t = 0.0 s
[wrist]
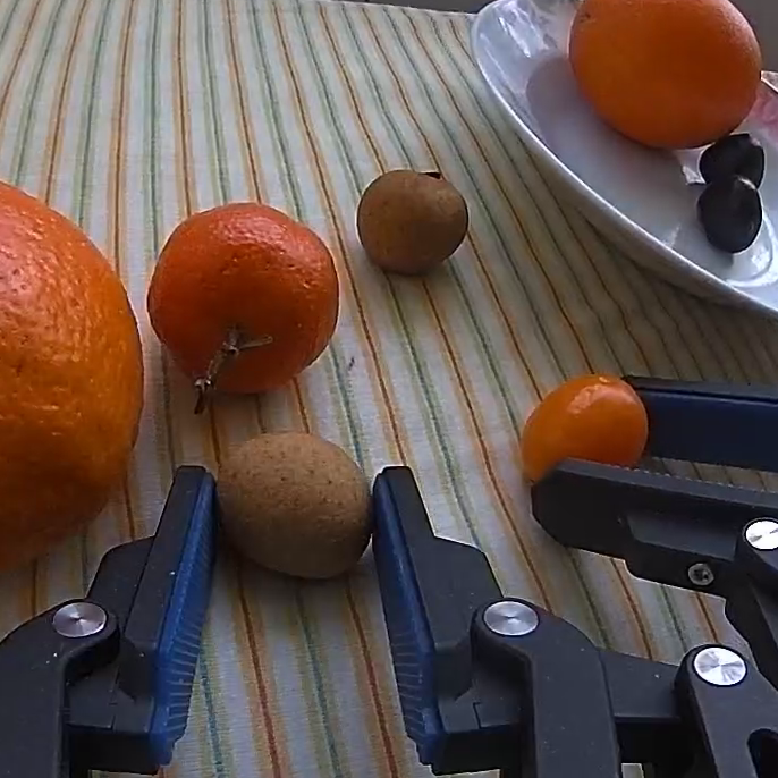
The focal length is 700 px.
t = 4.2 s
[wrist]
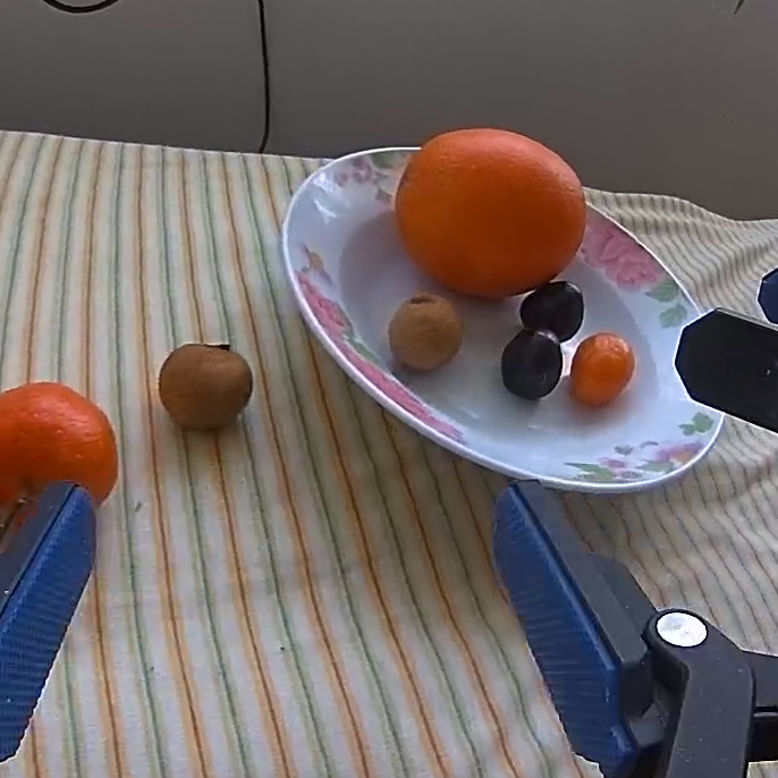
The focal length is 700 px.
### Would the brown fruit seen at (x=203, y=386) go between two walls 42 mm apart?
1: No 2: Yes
2

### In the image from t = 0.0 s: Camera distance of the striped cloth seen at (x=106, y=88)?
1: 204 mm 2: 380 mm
1

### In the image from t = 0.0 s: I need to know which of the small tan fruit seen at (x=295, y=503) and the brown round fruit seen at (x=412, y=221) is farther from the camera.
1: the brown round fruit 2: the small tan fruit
1

